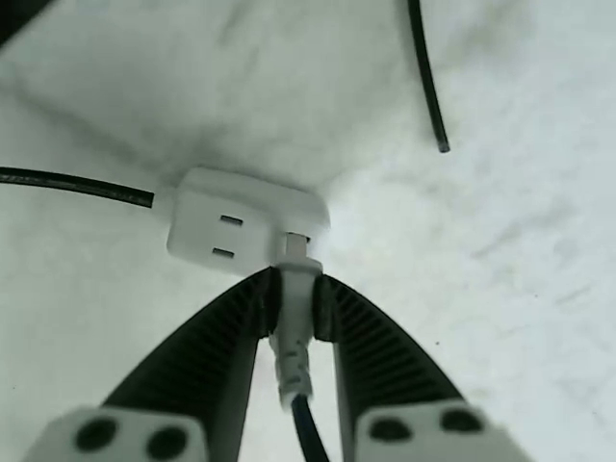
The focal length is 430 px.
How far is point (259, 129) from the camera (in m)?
0.14
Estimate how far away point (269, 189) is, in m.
0.14
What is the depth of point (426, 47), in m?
0.12
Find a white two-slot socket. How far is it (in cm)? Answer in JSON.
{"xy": [232, 221], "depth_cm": 14.1}
